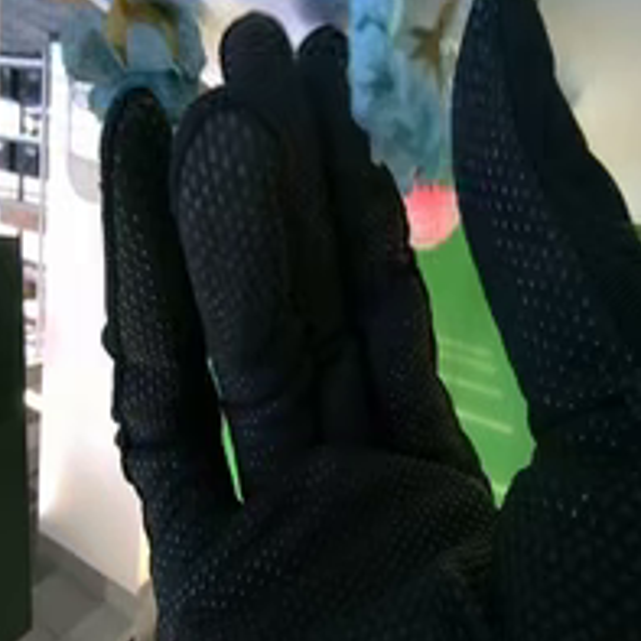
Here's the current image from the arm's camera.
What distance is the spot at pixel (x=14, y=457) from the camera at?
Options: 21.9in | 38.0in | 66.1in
21.9in
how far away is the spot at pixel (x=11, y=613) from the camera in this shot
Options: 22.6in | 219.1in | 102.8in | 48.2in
22.6in
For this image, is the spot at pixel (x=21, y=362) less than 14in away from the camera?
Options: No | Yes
No
